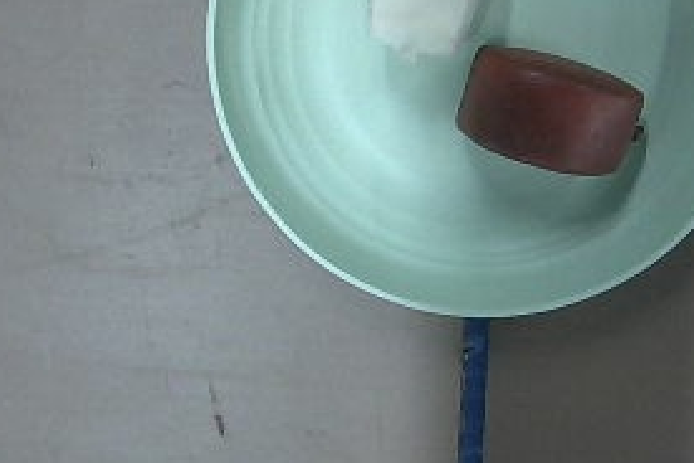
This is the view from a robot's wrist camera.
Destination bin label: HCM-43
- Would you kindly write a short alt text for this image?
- A reddish-brown object and a partly visible white item rest in a pale green dish.
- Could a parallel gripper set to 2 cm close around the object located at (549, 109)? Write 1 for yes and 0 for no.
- 0
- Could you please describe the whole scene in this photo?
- A pale green round dish, partly cut off by the frame, sits on a grey surface. Inside it are a reddish-brown, rounded object lying on its side and a white item that is only partly visible. A strip of blue runs along the surface below the dish.
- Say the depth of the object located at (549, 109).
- It's 40.3 cm away.
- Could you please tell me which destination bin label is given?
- HCM-43
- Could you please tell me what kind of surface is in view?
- A scuffed grey surface
